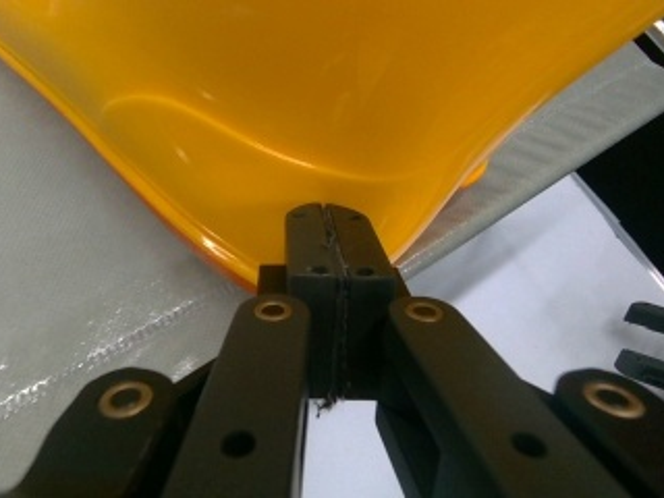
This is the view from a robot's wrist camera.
1. Find the distance between pixel column 154, row 384 and pixel column 579, row 266.
A. 74.0 cm
B. 31.8 cm
C. 48.5 cm
D. 20.8 cm
C.
2. Estimate the distance from the camera to pixel column 521, row 142.
A. 31.9 cm
B. 49.6 cm
C. 20.6 cm
C.
3. Are the camera and pixel column 579, row 266 separated by more than 60 cm?
A. Yes
B. No
B.
4. how far between pixel column 521, row 142 and pixel column 662, row 382
A. 28.5 cm
B. 11.9 cm
C. 18.4 cm
D. 44.2 cm
A.
5. Of pixel column 602, row 140 and pixel column 154, row 384, which has the smaller depth?
A. pixel column 602, row 140
B. pixel column 154, row 384
B.
6. I'd like to know how much farther pixel column 662, row 382 is than pixel column 662, row 34 from where the camera is.
A. 16.0 cm
B. 9.8 cm
B.
